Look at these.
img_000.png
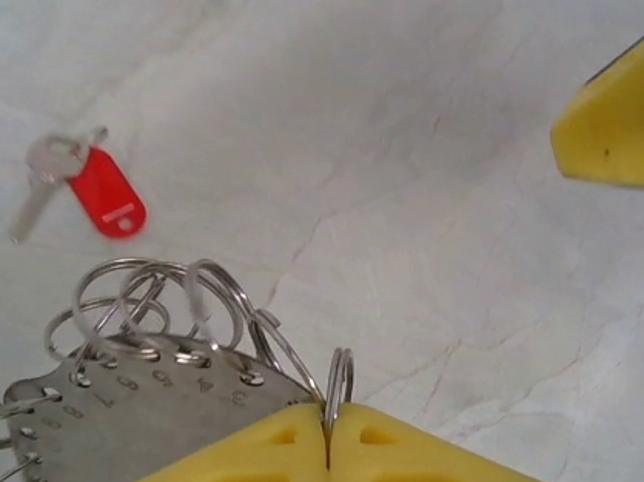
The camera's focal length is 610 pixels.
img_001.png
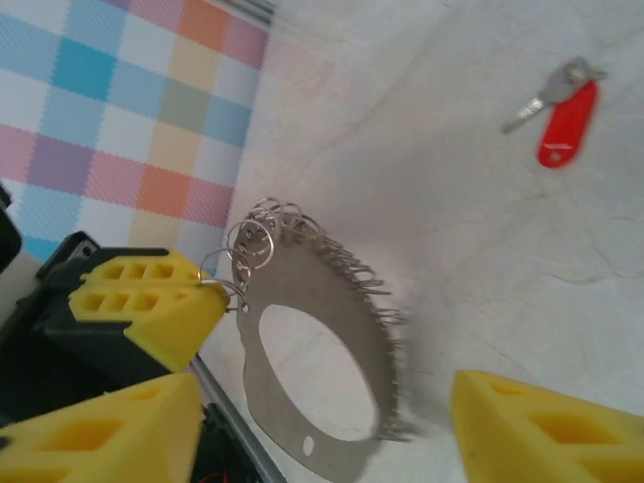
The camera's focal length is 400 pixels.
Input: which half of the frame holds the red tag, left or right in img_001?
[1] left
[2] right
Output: 2
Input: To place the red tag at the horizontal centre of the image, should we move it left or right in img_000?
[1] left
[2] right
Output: 2
